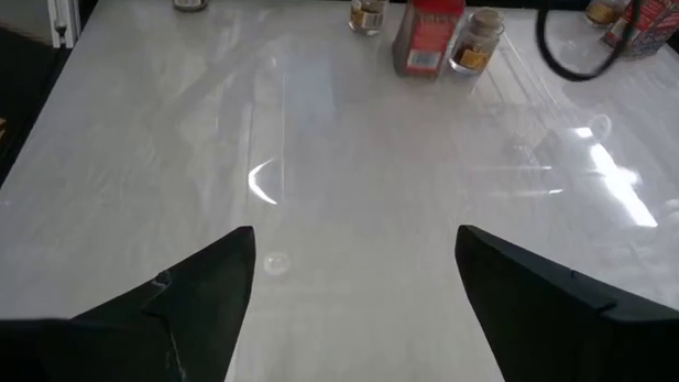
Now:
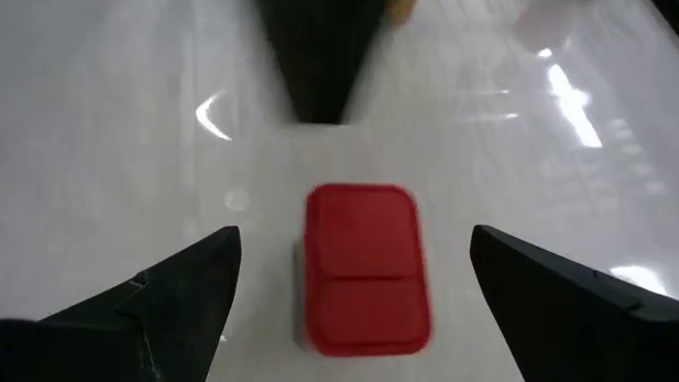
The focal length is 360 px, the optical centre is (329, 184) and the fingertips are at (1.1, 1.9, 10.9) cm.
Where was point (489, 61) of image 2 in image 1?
[528, 139]
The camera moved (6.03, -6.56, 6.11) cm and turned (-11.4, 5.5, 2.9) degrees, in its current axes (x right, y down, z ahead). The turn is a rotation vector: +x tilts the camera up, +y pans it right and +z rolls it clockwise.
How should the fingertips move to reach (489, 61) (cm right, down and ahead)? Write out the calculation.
Match in image 1: (528, 139)
Lens distortion: small
Without the rotation = (528, 139) rotated by (11.4, -5.5, -2.9) degrees = (489, 58)
Shift in y = 58 - 61 = -3 px, too small to triangulate
Depth ≈ 30.8 cm
Right of the camera ≈ 13.8 cm
Down from the camera ≈ -10.7 cm
From the fingertips = (right, down, depth) - fingertips = (13.8, -10.7, 30.8) - (1.1, 1.9, 10.9) = (12.7, -12.6, 19.9) cm
If I closed now, would that point be between the fingertips? no
